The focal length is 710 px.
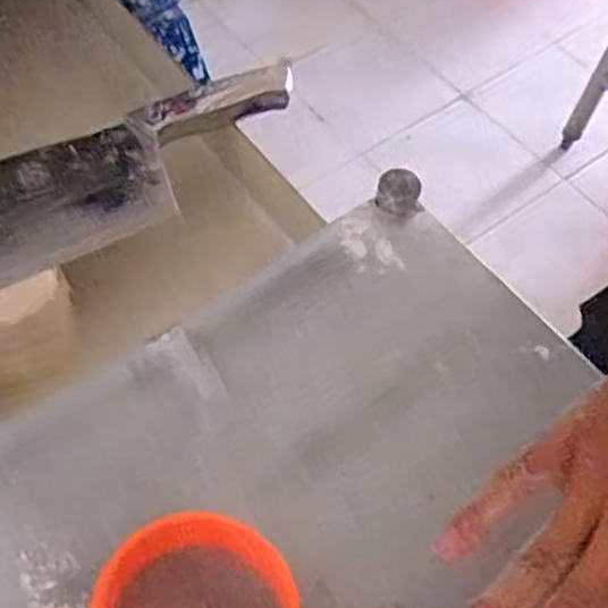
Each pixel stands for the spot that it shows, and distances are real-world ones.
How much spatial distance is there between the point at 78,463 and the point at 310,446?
11.5 centimetres

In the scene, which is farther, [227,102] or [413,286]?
[227,102]

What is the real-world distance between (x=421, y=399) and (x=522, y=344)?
6.2cm

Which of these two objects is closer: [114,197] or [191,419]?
[191,419]

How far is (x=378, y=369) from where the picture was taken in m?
0.378

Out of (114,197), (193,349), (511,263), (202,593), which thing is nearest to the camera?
(202,593)

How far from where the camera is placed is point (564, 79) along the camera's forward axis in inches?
63.13

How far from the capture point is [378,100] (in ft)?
5.496

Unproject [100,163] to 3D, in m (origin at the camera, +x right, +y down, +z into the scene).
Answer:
(-0.126, -0.084, 0.444)

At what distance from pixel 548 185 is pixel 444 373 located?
4.028ft

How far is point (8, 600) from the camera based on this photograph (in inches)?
11.64

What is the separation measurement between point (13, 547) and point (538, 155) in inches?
57.03

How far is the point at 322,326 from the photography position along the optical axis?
38.7 centimetres

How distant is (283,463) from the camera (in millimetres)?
351

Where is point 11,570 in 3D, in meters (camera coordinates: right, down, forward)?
(-0.132, 0.120, 0.303)

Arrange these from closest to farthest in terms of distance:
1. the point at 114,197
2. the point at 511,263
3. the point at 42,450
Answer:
the point at 42,450
the point at 114,197
the point at 511,263

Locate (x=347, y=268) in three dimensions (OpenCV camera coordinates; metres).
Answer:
(0.024, -0.018, 0.399)

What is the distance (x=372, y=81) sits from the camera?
1.657m

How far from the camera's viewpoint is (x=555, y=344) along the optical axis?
0.378 m

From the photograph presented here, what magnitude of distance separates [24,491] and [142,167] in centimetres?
21.7

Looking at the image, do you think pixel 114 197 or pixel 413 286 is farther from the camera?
pixel 114 197

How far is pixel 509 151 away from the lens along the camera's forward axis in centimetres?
154.3

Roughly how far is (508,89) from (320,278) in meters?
1.364
